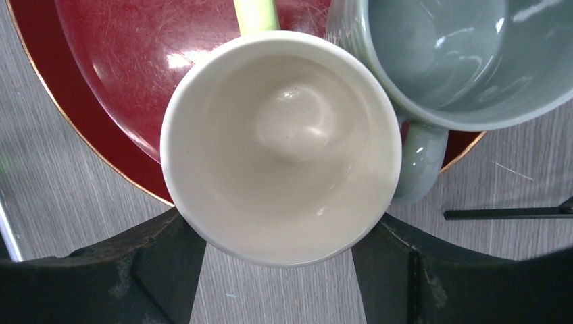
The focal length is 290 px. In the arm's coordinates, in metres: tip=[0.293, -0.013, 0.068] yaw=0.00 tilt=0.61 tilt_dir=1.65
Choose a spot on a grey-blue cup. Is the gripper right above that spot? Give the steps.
Grey-blue cup: pixel (468, 59)
Going straight down, the gripper lands at: (277, 201)
Gap right in the image ≈ 0.111 m
Gap up in the image ≈ 0.073 m
Image right, in the arm's axes = (cos(yaw), sin(yaw)) = (cos(0.00), sin(0.00)) = (1.000, 0.000)
Image up, in the arm's axes = (-sin(yaw), cos(yaw)) = (0.000, 1.000)
Move = gap right × image right + gap up × image up = 0.111 × (1.000, 0.000) + 0.073 × (0.000, 1.000) = (0.111, 0.073) m
Target = tip + move = (0.293, -0.013) + (0.111, 0.073) = (0.404, 0.060) m
Length of the move = √(0.111² + 0.073²) = 0.133 m
Lined up (within 0.02 m)? 0.133 ≥ 0.02, so no
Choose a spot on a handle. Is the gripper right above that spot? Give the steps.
Handle: pixel (257, 17)
Going straight down, the gripper lands at: (277, 201)
Gap right in the image ≈ -0.004 m
Gap up in the image ≈ 0.080 m
Image right, in the arm's axes = (cos(yaw), sin(yaw)) = (cos(0.00), sin(0.00)) = (1.000, 0.000)
Image up, in the arm's axes = (-sin(yaw), cos(yaw)) = (0.000, 1.000)
Move = gap right × image right + gap up × image up = -0.004 × (1.000, 0.000) + 0.080 × (0.000, 1.000) = (-0.004, 0.080) m
Target = tip + move = (0.293, -0.013) + (-0.004, 0.080) = (0.289, 0.067) m
Length of the move = √((-0.004)² + 0.080²) = 0.080 m
Lined up (within 0.02 m)? 0.080 ≥ 0.02, so no
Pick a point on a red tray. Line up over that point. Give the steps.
Red tray: pixel (140, 40)
Going straight down, the gripper lands at: (277, 201)
Gap right in the image ≈ -0.094 m
Gap up in the image ≈ 0.086 m
Image right, in the arm's axes = (cos(yaw), sin(yaw)) = (cos(0.00), sin(0.00)) = (1.000, 0.000)
Image up, in the arm's axes = (-sin(yaw), cos(yaw)) = (0.000, 1.000)
Move = gap right × image right + gap up × image up = -0.094 × (1.000, 0.000) + 0.086 × (0.000, 1.000) = (-0.094, 0.086) m
Target = tip + move = (0.293, -0.013) + (-0.094, 0.086) = (0.199, 0.073) m
Length of the move = √((-0.094)² + 0.086²) = 0.127 m
Lined up to begin with (within 0.02 m)? 0.127 ≥ 0.02, so no
